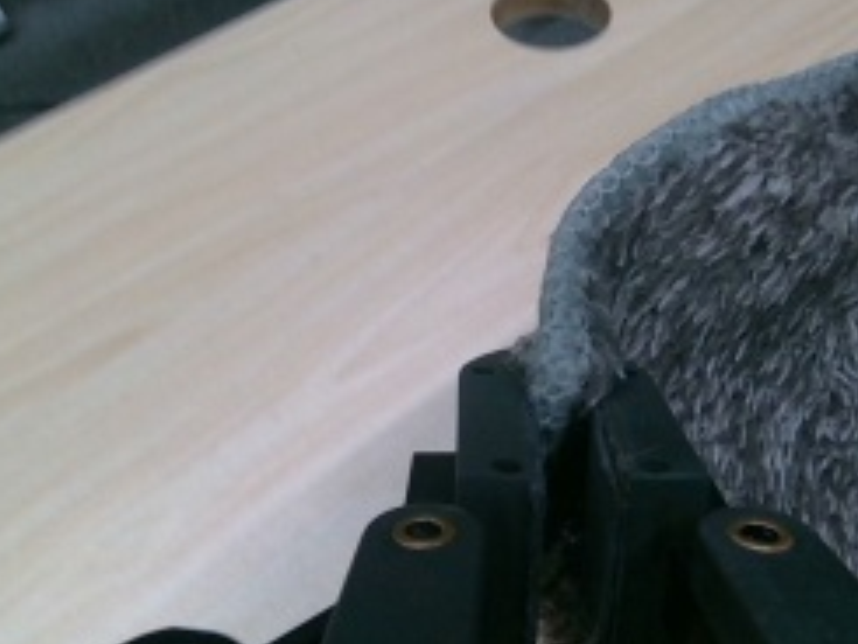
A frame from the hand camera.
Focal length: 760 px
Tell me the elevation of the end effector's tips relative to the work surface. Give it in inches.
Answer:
3.8in
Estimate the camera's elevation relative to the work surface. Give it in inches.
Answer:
7.8in
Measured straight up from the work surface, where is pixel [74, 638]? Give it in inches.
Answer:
0.0in
